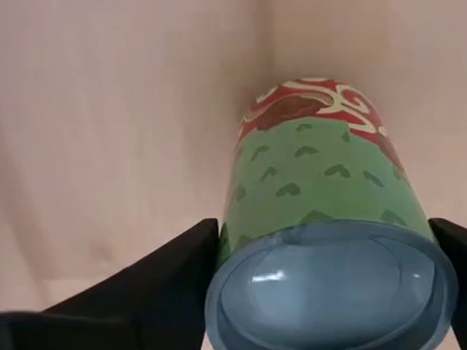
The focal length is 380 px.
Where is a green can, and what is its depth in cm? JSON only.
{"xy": [334, 287], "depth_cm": 9.2}
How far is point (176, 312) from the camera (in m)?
0.075
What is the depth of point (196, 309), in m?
0.085
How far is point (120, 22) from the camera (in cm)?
14.7
